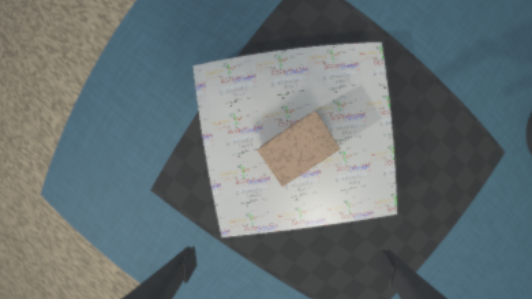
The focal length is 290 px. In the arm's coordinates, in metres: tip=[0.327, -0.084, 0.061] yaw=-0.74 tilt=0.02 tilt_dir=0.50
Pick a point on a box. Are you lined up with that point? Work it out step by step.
Box: pixel (299, 148)
Spot straight below the gripper: (288, 189)
Error right in the picture ~ 0.008 m
Error up in the picture ~ 0.048 m
Picture right, in the arm's axes = (cos(yaw), sin(yaw)) = (cos(-0.74), sin(-0.74)) = (0.738, -0.674)
Picture up, in the arm's axes = (-sin(yaw), cos(yaw)) = (0.674, 0.738)
Move = error right * picture right + error up * picture up = 0.008 * (0.738, -0.674) + 0.048 * (0.674, 0.738) = (0.038, 0.030) m
Goal = tip + move = (0.327, -0.084) + (0.038, 0.030) = (0.365, -0.054) m
Length of the move = sqrt(0.038**2 + 0.030**2) = 0.048 m
Lined up (within 0.02 m)? 0.048 >= 0.02, so no
